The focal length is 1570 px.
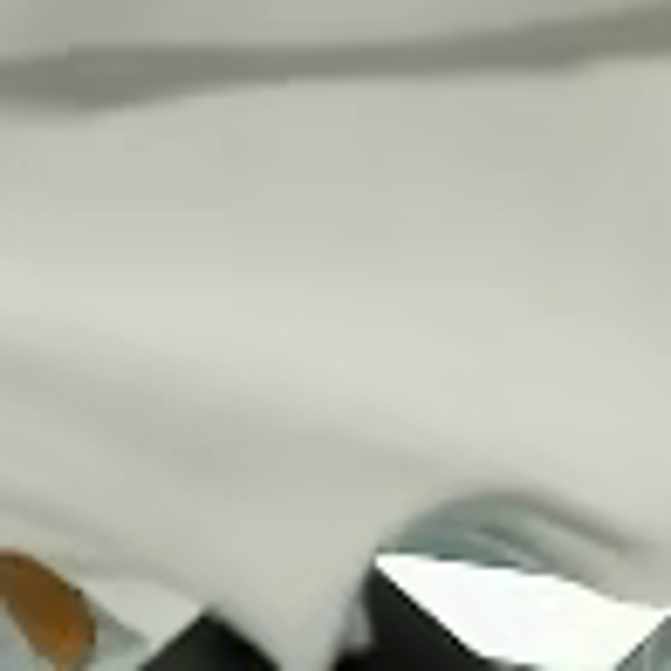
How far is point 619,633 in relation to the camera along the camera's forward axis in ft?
0.855

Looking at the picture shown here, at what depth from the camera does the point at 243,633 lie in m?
0.164

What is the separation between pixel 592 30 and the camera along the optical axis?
213 mm

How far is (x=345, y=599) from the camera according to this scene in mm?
177
